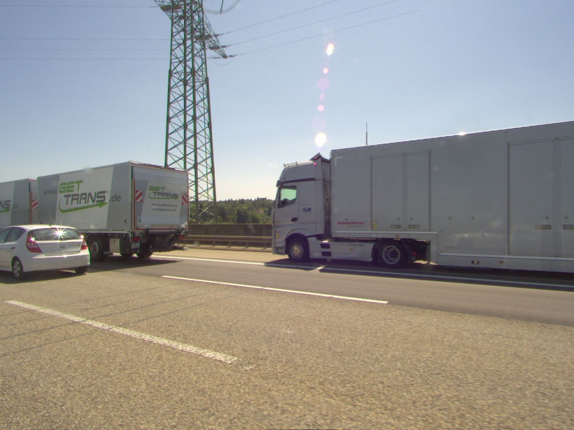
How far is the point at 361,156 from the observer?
1207cm

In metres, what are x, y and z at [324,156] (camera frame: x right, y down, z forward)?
(1.41, -2.10, 13.17)

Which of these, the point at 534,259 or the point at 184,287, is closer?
the point at 184,287

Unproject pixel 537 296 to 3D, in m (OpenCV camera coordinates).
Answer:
(5.16, 1.62, 6.96)

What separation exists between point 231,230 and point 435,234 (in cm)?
1416

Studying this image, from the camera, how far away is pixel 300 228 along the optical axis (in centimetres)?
1342

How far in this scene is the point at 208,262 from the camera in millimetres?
13858

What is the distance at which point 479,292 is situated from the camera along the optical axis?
7.46 meters

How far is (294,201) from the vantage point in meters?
13.9

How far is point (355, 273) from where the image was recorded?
34.8 feet

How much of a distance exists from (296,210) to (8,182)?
53.0 feet

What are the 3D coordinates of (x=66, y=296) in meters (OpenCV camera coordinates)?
(-4.63, 1.65, 7.63)

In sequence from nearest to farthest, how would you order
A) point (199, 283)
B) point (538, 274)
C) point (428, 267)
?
point (199, 283) < point (538, 274) < point (428, 267)

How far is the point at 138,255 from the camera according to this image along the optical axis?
656 inches

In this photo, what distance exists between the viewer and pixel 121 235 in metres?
14.5

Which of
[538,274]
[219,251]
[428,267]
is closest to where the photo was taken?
[538,274]

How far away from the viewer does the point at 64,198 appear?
622 inches

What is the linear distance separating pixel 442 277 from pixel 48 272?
1190cm

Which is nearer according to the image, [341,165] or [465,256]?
[465,256]

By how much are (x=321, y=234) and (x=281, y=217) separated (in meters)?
1.98

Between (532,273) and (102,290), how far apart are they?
11650mm

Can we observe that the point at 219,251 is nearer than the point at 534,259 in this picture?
No

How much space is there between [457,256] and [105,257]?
13094 mm
